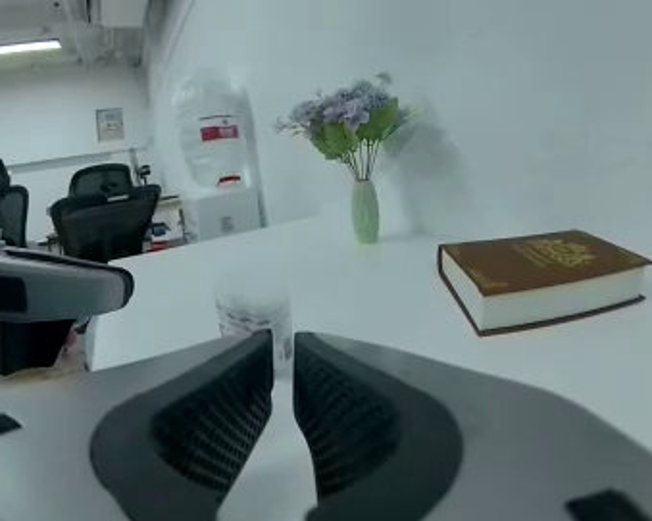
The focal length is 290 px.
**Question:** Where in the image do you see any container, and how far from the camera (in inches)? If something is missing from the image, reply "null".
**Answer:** (252,316), 9.3 in

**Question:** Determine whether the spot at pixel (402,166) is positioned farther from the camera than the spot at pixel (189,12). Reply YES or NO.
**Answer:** NO

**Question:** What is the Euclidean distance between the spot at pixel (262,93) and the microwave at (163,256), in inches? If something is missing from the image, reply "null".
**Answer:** null

